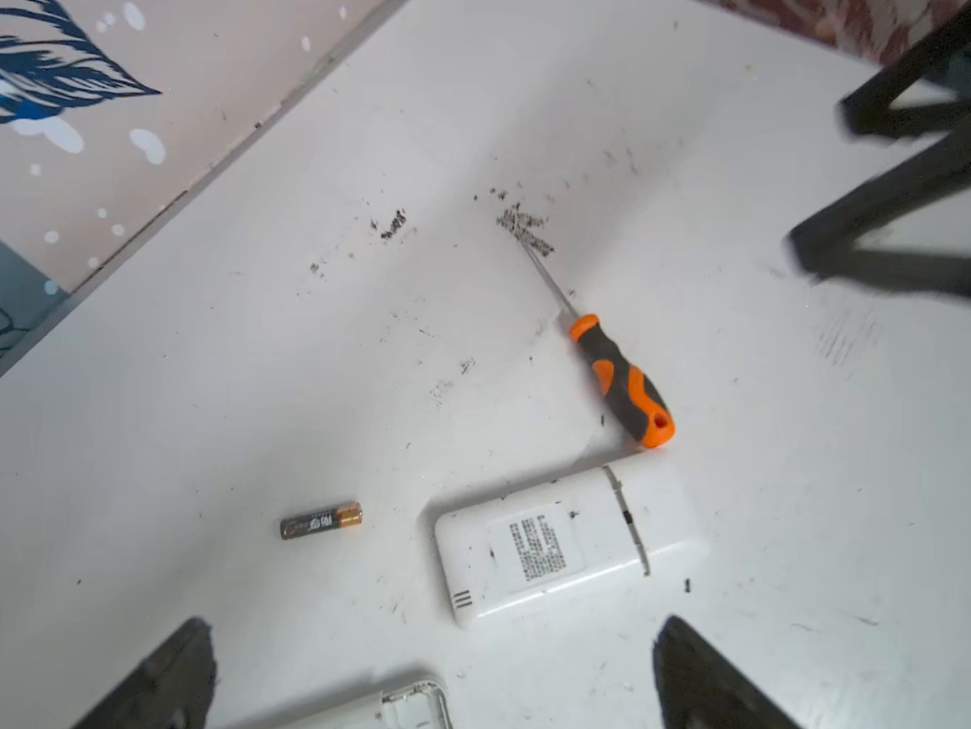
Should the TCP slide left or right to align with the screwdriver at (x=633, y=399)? Right
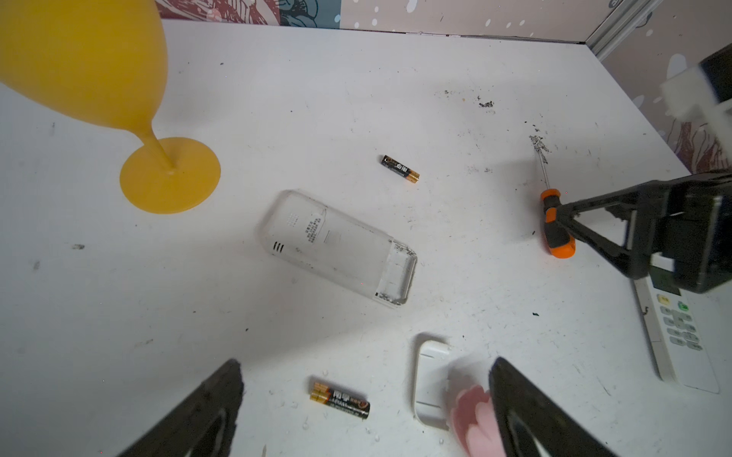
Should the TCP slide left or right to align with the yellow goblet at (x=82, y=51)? Left
